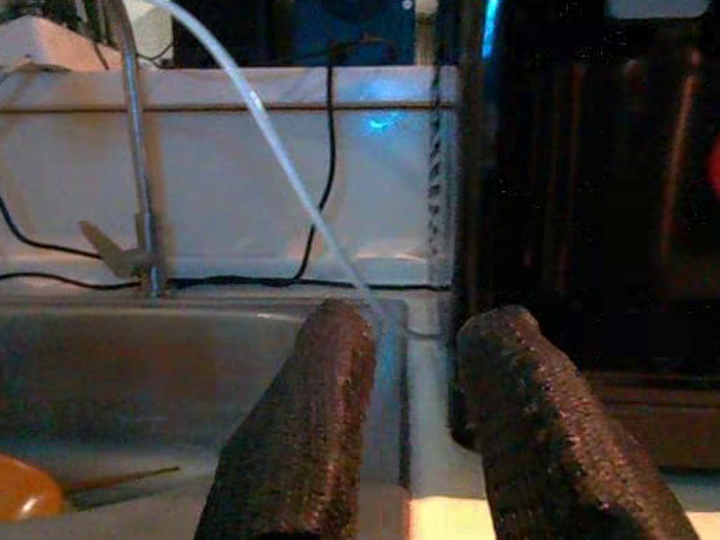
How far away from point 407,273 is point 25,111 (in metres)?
0.448

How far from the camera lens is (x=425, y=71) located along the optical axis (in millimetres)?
572

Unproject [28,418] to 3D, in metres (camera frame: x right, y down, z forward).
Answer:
(-0.348, 0.157, 0.593)

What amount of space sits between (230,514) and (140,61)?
2.043 feet

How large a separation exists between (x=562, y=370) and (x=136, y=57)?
0.590 metres

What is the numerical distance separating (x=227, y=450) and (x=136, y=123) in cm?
56.9

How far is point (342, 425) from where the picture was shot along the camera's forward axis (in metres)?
0.069

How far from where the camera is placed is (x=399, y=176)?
0.608m

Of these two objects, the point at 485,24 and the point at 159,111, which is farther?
the point at 159,111

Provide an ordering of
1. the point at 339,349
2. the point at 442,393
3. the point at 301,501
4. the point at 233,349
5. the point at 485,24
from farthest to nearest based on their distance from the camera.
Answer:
the point at 233,349 > the point at 442,393 > the point at 485,24 > the point at 339,349 > the point at 301,501

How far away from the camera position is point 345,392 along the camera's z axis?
0.248 feet

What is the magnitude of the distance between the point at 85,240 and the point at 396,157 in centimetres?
36.6

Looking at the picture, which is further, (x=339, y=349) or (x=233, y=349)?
(x=233, y=349)

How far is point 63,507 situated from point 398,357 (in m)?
0.294

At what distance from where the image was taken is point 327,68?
0.577 meters

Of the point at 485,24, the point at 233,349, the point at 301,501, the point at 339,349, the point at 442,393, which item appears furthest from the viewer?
the point at 233,349

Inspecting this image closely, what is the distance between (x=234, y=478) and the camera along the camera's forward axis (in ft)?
0.211

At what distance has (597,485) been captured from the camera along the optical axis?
0.059 metres

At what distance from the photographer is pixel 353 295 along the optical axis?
58.8 centimetres

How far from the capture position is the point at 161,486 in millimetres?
550

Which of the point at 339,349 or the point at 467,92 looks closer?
the point at 339,349

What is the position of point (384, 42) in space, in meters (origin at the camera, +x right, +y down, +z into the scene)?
(0.027, -0.253, 0.625)

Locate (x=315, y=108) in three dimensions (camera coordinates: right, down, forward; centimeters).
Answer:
(-4.7, -17.0, 59.5)
